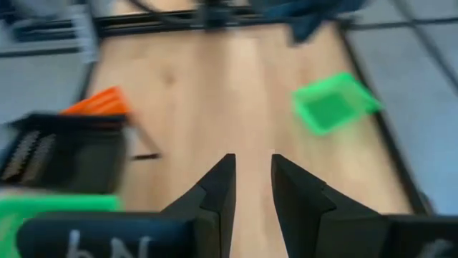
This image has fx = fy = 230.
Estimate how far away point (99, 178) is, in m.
0.357
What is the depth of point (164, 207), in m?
0.472
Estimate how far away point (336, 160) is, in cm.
50.7
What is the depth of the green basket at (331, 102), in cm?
52.9
